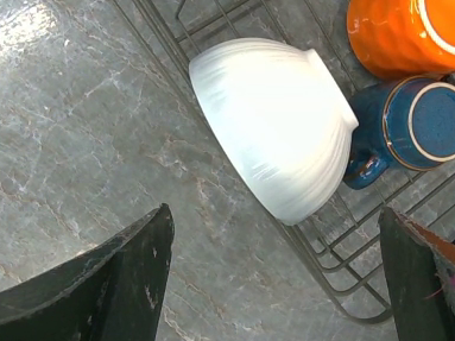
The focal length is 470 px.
Suppose a robot must pull the dark blue mug, not push it, so it ends up further off-centre in the image. Which side of the dark blue mug should the gripper hold, right or left? right
If the items were numbered upward starting from the bottom of the picture, which of the orange cup or the dark blue mug gets the smaller number? the dark blue mug
After a quarter turn clockwise of the image, which of the orange cup or the dark blue mug lies closer to the left edge? the dark blue mug
If I flick the dark blue mug sideways toward whichever left-or-right border of the image is farthest, does it go right or left? left
Seen from the wrist camera, should the robot steer its gripper right or left to retreat from the orange cup? left
